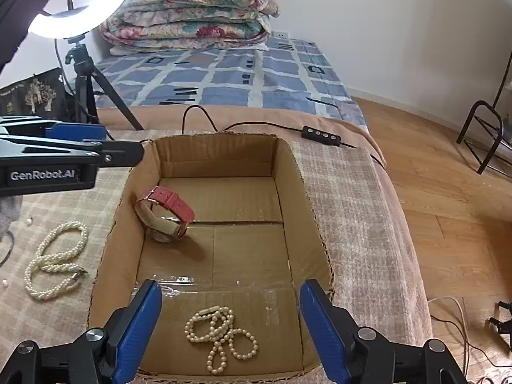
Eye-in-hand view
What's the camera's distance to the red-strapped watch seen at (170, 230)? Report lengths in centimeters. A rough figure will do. Approx. 25 cm.
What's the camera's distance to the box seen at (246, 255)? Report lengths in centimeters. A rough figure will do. Approx. 25 cm.
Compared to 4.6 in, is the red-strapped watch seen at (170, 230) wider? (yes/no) No.
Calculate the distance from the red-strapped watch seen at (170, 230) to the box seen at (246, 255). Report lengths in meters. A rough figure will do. Approx. 0.08 m.
